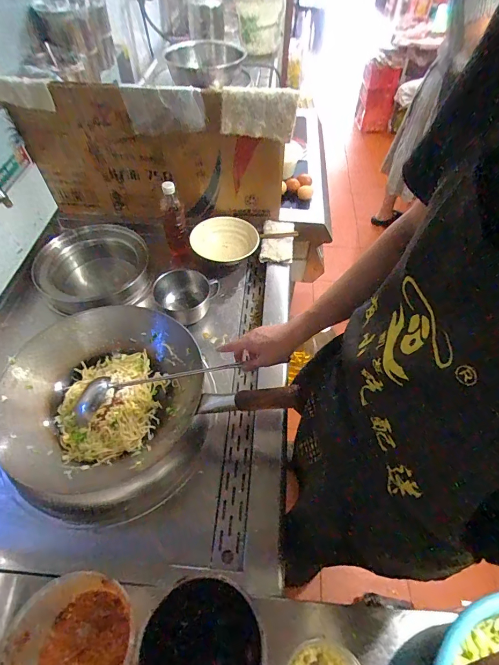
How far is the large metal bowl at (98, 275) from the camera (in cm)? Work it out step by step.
Edges: (31, 270), (148, 270)
True size: about 36.2 cm
Size in the image = 148 - 31 = 117 px
Focal length: about 360 px
Depth = focal length * true size / size in the image = 360 * 36.2 / 117 = 111.4 cm
